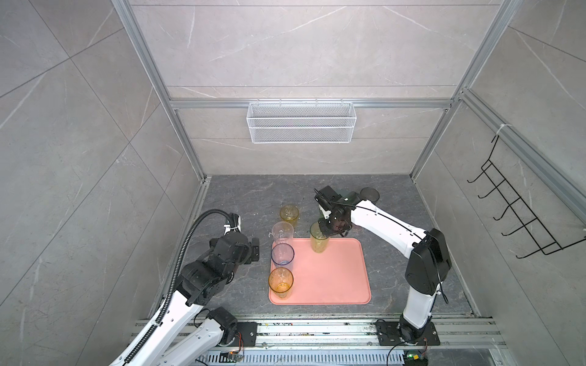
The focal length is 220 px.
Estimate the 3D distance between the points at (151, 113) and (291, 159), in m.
0.642
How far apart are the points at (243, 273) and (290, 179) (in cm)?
55.0
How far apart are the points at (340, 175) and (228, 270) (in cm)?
87.0
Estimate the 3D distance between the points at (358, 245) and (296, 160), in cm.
53.5
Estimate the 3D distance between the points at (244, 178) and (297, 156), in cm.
31.9
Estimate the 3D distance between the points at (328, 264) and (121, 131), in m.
0.858
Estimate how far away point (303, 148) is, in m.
1.145
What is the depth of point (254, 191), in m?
1.168
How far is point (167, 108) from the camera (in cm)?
93.2
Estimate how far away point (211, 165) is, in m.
1.220
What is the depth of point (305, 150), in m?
1.157
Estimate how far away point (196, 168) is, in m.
1.211
